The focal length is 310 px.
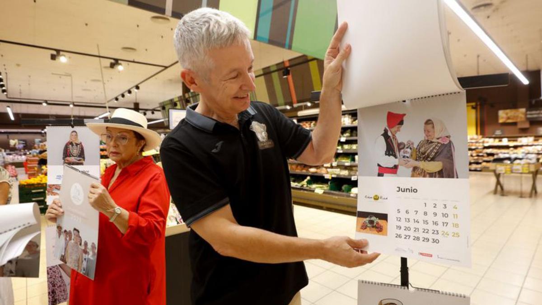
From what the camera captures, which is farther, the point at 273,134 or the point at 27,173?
the point at 27,173

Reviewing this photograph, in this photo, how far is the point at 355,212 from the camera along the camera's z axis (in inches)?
267

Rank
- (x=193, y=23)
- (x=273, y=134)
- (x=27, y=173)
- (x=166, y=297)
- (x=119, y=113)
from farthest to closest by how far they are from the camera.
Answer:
(x=27, y=173), (x=166, y=297), (x=119, y=113), (x=273, y=134), (x=193, y=23)

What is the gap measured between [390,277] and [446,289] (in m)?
0.62

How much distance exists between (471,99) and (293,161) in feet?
44.4

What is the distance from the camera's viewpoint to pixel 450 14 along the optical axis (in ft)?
23.8

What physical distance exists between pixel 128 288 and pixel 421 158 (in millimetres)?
1618

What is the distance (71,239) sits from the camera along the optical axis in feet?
5.48

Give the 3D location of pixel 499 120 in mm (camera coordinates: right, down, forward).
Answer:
(11945, -1674, 15977)

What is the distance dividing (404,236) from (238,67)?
30.3 inches

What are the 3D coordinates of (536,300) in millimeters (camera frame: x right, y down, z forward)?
(2812, 1570, 3242)

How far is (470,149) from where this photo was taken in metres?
16.5

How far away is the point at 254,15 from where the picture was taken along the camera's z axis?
2.82 metres

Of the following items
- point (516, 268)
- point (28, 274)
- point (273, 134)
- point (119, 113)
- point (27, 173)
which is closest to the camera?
point (28, 274)

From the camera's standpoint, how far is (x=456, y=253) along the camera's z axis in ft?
3.00

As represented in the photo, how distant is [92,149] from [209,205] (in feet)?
8.56

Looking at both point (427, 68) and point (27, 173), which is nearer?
point (427, 68)

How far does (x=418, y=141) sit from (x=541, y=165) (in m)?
13.9

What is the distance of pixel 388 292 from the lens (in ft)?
3.39

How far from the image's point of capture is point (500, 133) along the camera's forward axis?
16.0 m

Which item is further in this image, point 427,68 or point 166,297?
point 166,297

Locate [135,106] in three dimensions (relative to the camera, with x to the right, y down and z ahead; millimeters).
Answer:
(-8761, -2945, 19750)

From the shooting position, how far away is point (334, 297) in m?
3.43
